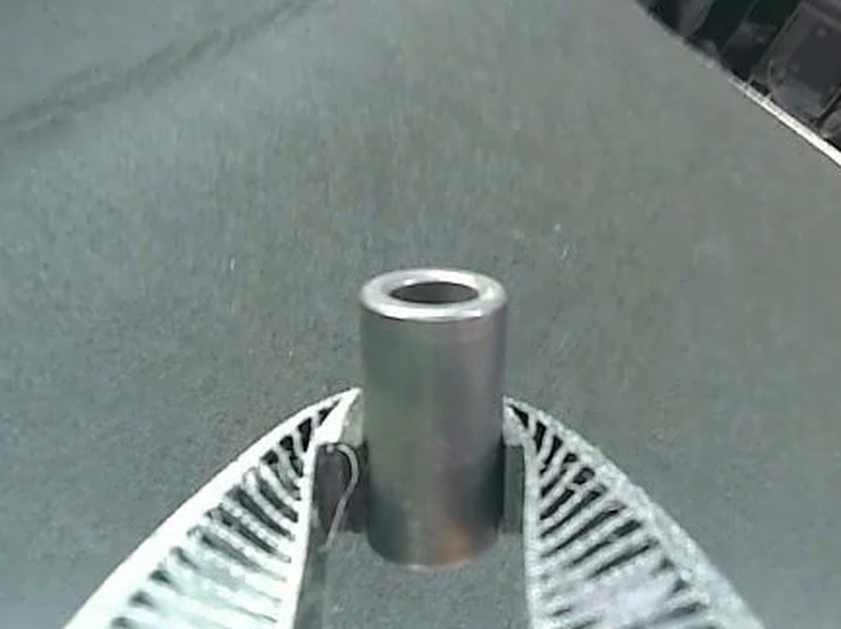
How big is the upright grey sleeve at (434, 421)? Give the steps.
Actual size ≈ 4.2 cm
Endpoints: (434, 268), (434, 565)
Size in pixels = 565 - 268 = 297 px
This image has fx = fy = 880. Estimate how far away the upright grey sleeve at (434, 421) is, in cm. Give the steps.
Distance = focal length * actual size / size in pixels = 880 * 4.2 / 297 = 12.4 cm
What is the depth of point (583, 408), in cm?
28.4
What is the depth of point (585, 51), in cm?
42.2
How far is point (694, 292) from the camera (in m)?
0.337
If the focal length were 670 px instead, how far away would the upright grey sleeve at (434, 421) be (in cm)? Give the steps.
Distance = focal length * actual size / size in pixels = 670 * 4.2 / 297 = 9.5 cm
